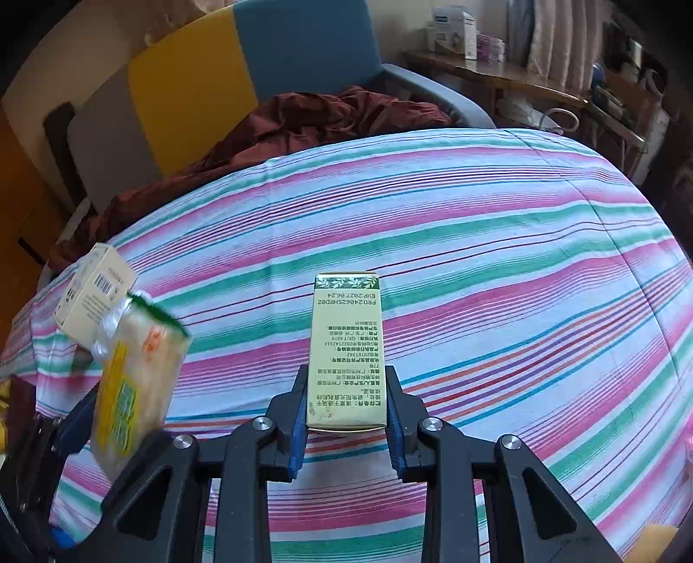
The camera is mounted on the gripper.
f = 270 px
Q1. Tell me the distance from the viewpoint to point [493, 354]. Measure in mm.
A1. Approximately 131 millimetres

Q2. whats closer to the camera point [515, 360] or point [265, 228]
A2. Point [515, 360]

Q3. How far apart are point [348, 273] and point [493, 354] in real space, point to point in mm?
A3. Approximately 92 millimetres

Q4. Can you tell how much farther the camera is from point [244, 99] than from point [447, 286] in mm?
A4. Approximately 383 millimetres

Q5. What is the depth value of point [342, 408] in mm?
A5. Approximately 92 millimetres

